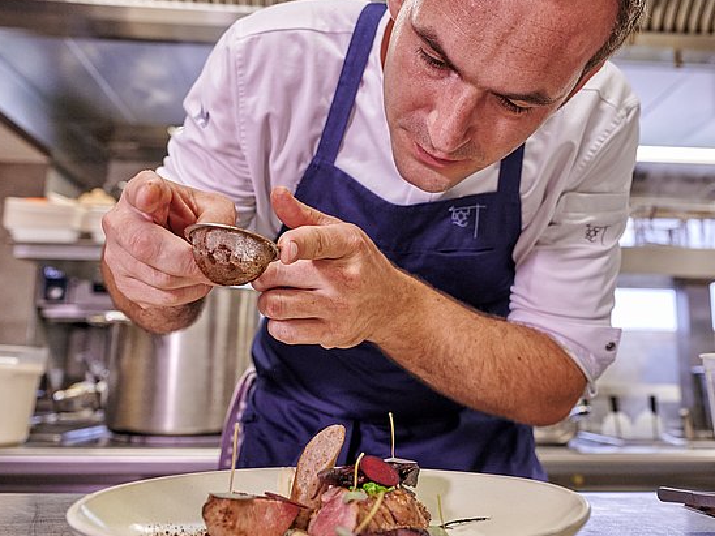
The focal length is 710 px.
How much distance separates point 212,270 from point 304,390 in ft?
2.02

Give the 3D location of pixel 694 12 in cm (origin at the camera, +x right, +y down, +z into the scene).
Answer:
(131, -100, 271)

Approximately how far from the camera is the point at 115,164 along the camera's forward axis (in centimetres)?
559

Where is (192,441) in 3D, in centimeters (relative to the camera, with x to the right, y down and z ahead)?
(-56, 59, 249)

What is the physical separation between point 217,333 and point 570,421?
1.33 metres

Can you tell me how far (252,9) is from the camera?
2.68 m

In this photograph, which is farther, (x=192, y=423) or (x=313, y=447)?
(x=192, y=423)

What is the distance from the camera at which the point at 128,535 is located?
0.70 metres

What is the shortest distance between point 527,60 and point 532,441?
86 centimetres

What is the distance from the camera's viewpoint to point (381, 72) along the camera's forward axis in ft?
4.39

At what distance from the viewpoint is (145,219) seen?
936 mm

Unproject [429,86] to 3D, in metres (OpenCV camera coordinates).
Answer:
(0.10, -0.26, 1.02)

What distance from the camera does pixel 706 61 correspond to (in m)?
2.83

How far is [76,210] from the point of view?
315 cm

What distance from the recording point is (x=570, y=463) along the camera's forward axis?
2.42 meters

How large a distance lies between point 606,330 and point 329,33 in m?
0.78

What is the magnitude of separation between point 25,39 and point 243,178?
3.13 meters

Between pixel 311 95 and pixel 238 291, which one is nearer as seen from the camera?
pixel 311 95

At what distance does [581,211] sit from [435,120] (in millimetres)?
536

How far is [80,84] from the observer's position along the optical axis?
4.52 m

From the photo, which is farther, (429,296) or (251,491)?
(429,296)

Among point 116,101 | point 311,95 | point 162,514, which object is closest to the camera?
point 162,514

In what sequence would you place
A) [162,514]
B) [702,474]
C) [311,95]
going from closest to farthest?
1. [162,514]
2. [311,95]
3. [702,474]
